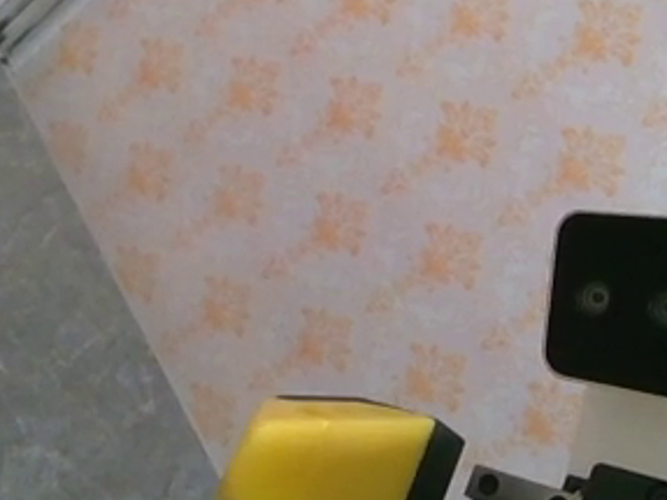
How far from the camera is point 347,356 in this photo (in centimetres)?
73.9

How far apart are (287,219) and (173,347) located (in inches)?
6.12

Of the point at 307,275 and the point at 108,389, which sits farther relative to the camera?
the point at 307,275

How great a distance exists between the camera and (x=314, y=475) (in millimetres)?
188

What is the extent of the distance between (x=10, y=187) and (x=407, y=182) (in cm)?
30.5

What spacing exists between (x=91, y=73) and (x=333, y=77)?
0.244 metres

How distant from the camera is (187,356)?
2.603 feet

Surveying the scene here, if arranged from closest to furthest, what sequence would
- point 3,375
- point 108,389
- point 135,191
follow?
1. point 3,375
2. point 108,389
3. point 135,191

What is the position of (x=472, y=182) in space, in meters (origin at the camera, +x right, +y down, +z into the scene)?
(0.105, -0.051, 0.703)

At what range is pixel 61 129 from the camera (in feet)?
2.786

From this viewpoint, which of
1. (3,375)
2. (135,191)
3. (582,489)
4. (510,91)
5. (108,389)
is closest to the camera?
(582,489)

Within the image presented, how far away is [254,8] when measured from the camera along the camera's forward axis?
77.5 cm

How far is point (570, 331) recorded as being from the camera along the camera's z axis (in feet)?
0.742

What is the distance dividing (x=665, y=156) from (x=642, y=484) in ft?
1.627

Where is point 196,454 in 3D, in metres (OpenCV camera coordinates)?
(-0.102, 0.152, 0.677)

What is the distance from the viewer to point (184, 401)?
79.2cm

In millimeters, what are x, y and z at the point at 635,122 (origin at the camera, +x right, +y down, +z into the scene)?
(214, -91, 661)

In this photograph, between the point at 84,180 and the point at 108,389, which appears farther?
the point at 84,180

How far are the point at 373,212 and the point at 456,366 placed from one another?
13.6 cm

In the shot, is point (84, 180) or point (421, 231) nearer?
point (421, 231)

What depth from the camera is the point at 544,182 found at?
0.684 metres

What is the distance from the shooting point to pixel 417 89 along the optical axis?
2.363 ft

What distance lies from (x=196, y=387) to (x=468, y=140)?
311 millimetres
